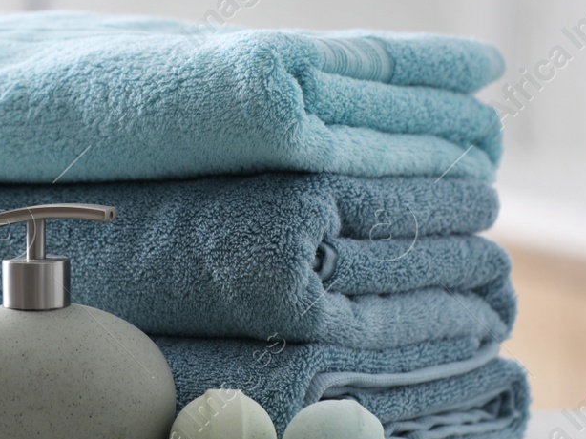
In this image, the depth of the stack of folded towel is roughly 947mm.
Between the soap dispenser near (36, 385) and the stack of folded towel near (197, 244), the distance is 98mm.
Looking through the camera, the soap dispenser near (36, 385) is about 902mm away.
The picture puts the dispenser pump head at a depth of 926mm.
